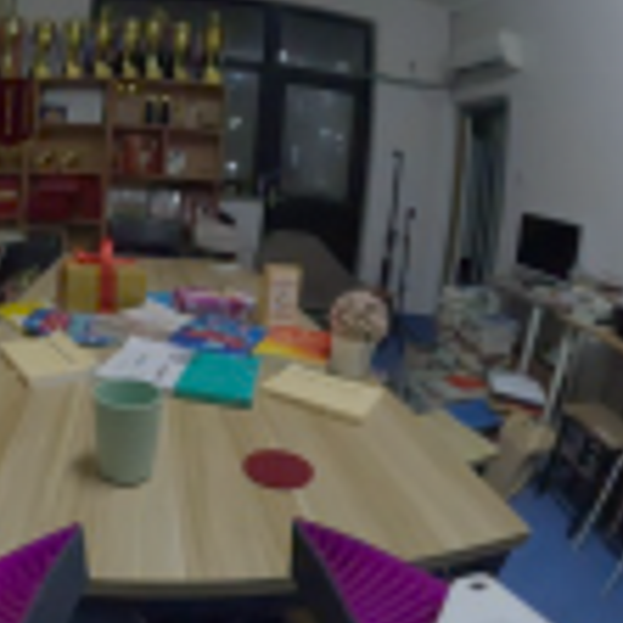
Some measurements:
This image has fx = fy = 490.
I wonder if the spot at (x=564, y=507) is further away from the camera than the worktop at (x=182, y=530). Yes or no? Yes.
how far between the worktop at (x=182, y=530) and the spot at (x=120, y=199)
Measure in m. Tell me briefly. The real-world distance between the worktop at (x=182, y=530) and the spot at (x=120, y=199) is approximately 3.308 metres.
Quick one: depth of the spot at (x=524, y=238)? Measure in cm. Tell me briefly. The spot at (x=524, y=238) has a depth from the camera of 309.8 centimetres.
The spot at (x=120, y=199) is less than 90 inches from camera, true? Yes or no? No.
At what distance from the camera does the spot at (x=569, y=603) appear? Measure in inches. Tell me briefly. The spot at (x=569, y=603) is at a depth of 52.7 inches.
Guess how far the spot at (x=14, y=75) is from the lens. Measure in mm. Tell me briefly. From where the picture was taken, the spot at (x=14, y=75) is about 2791 millimetres away.
